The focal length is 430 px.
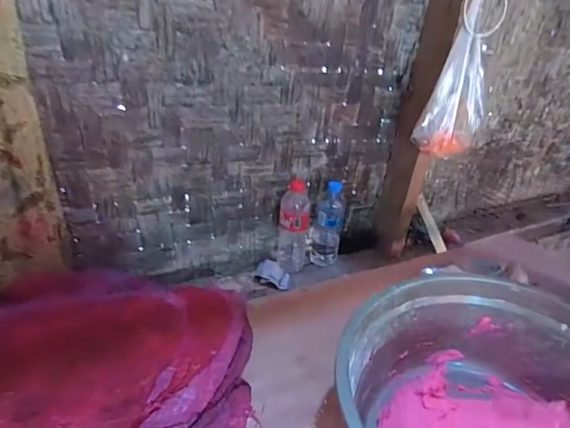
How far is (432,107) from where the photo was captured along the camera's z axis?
85.8cm

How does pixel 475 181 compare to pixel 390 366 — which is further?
pixel 475 181

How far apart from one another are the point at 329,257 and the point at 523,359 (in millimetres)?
514

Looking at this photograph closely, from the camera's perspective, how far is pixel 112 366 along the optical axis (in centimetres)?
62.5

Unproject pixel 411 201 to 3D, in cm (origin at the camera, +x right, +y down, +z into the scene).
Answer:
(31.5, -2.9, 104.4)

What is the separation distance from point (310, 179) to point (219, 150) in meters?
0.23

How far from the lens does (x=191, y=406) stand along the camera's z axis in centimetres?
60.7

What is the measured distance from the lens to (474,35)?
830 mm

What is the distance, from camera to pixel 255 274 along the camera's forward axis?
1.00 metres

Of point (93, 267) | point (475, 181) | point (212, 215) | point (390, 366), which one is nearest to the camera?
point (390, 366)

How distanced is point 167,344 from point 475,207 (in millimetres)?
1032

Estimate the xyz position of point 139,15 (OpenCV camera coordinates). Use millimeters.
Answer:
(-216, -298, 728)

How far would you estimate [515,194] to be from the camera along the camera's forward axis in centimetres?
136.1

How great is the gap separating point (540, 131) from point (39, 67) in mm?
1253

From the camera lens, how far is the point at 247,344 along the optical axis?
0.73 meters

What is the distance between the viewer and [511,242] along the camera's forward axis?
1.18m

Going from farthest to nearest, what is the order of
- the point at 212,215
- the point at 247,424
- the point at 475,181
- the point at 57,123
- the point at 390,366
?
the point at 475,181, the point at 212,215, the point at 57,123, the point at 390,366, the point at 247,424

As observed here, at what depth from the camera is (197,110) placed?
84.7 centimetres

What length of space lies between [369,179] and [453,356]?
1.729 feet

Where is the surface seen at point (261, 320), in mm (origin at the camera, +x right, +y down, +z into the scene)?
(-40, 197, 784)

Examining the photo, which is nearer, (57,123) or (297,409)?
(297,409)

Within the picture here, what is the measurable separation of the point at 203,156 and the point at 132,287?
31.6cm

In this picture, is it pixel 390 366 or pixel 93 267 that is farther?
pixel 93 267
